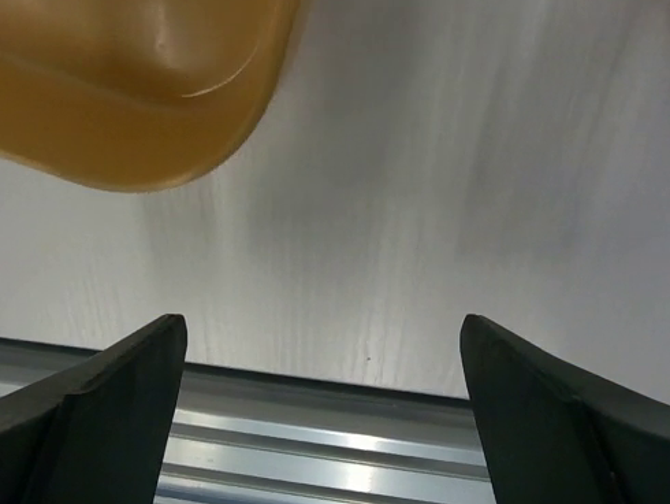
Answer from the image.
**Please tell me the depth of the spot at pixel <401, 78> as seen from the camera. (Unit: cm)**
14.4 cm.

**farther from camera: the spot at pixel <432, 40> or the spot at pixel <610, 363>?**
The spot at pixel <610, 363>.

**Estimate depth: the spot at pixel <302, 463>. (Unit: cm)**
23.1 cm.

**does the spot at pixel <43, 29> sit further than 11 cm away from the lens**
Yes.

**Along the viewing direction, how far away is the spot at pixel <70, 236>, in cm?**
18.3 cm.

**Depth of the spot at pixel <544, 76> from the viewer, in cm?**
13.9 cm.

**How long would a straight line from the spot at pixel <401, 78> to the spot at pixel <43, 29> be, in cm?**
9.9 cm.

